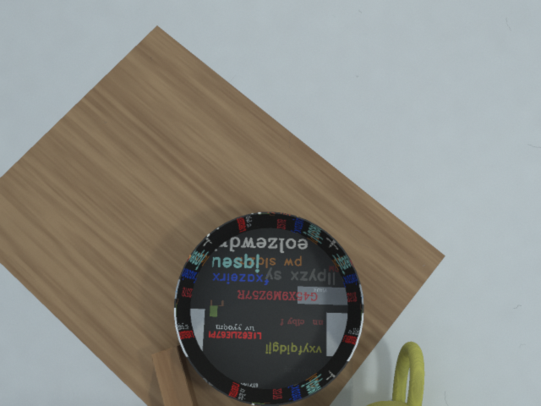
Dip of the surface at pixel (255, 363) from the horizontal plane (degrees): 0
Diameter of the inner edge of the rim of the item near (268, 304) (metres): 0.137
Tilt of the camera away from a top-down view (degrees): 13
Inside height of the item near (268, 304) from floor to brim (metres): 0.042
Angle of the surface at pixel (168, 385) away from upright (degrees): 90
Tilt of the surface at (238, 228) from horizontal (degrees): 82
